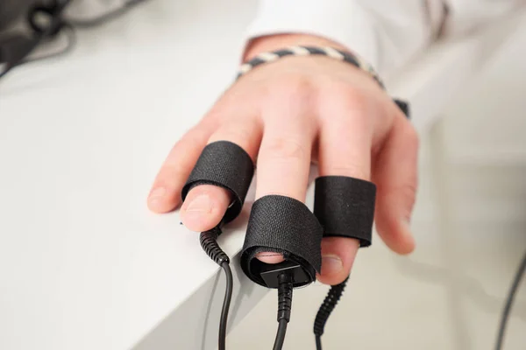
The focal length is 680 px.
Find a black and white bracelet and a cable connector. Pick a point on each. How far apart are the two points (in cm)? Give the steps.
Black and white bracelet: at (316, 52), depth ≈ 29.3 cm
Cable connector: at (285, 296), depth ≈ 20.9 cm
Offset across the image ≈ 9.2 cm
Depth offset = 29.3 - 20.9 = 8.4 cm
Total distance = √(offset across the image² + depth offset²) = √(9.2² + 8.4²) = 12.5 cm
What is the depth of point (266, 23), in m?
0.316
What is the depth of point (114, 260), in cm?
21.8
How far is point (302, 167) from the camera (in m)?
0.238
